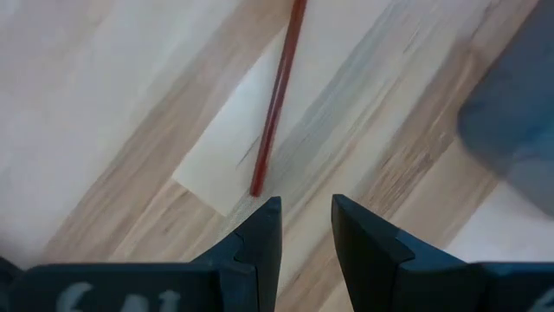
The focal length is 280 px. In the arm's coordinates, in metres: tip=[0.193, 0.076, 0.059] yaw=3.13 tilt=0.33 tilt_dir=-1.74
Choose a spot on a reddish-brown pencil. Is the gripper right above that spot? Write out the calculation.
Reddish-brown pencil: at (258, 178)
Spot straight below the gripper: (290, 185)
Error right in the picture ≈ -0.020 m
Error up in the picture ≈ 0.006 m
Picture right, in the arm's axes = (cos(yaw), sin(yaw)) = (cos(3.13), sin(3.13)) = (-1.000, 0.012)
Picture up, in the arm's axes = (-sin(yaw), cos(yaw)) = (-0.012, -1.000)
Move = error right × picture right + error up × picture up = -0.020 × (-1.000, 0.012) + 0.006 × (-0.012, -1.000) = (0.020, -0.006) m
Target = tip + move = (0.193, 0.076) + (0.020, -0.006) = (0.213, 0.070) m
Distance to move = √(0.020² + (-0.006)²) = 0.021 m
Lined up (within 0.02 m)? 0.021 ≥ 0.02, so no
